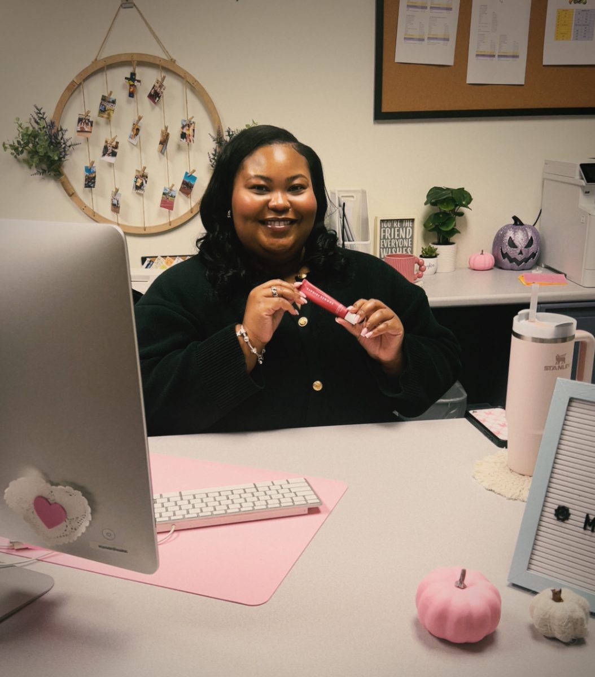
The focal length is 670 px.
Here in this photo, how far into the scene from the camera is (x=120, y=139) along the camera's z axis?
8.77ft

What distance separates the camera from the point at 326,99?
8.83 feet

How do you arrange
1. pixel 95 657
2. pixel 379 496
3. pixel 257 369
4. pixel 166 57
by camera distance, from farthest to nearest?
pixel 166 57
pixel 257 369
pixel 379 496
pixel 95 657

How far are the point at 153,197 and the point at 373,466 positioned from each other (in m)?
1.90

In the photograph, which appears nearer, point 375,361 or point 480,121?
point 375,361

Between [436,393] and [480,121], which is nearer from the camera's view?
[436,393]

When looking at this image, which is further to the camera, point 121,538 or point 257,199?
point 257,199

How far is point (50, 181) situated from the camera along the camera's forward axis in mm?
2709

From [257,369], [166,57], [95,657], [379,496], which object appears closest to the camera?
[95,657]

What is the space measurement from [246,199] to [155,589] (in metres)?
0.93

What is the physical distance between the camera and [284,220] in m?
1.54

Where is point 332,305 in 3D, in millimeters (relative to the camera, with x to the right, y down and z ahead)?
(68, -65, 1316)

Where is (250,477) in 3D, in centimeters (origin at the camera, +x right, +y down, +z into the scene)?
(-8, 24, 115)

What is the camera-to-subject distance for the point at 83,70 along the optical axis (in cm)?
260

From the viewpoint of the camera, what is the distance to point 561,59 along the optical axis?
2.73m

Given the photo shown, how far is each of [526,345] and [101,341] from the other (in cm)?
66

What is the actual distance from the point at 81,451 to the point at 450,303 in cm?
181

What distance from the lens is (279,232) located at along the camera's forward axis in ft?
5.05

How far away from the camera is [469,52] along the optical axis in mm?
2676

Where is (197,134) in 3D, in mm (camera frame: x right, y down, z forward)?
(-403, -821, 2686)

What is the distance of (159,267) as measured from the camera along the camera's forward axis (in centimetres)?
273

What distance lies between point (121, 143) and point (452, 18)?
1.40 metres

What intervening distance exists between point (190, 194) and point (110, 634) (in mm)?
2190
